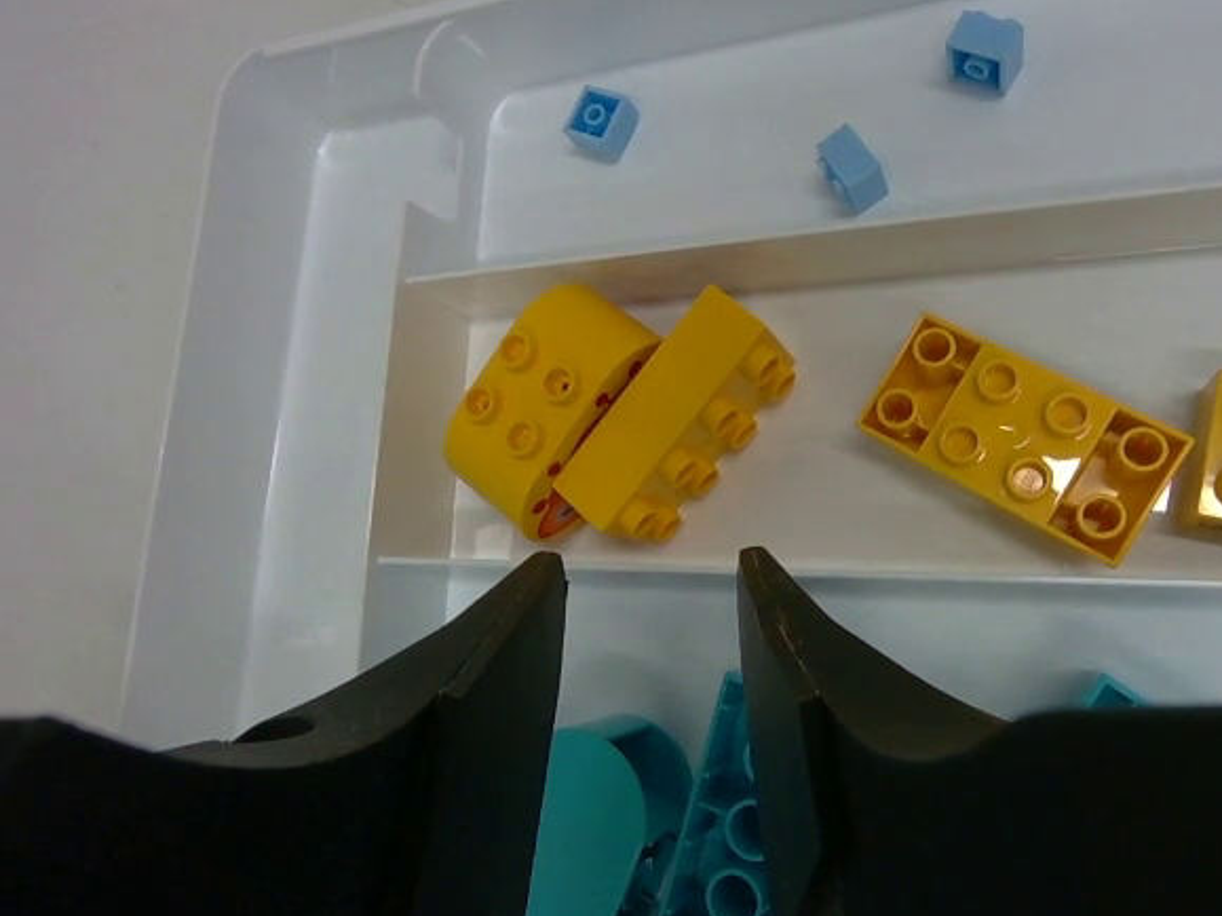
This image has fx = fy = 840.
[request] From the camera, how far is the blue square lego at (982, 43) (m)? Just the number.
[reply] 0.204
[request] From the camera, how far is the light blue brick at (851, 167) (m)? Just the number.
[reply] 0.210
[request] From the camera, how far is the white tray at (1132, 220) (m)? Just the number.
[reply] 0.181
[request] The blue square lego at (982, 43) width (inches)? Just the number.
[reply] 0.8
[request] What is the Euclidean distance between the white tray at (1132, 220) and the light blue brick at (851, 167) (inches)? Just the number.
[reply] 2.6
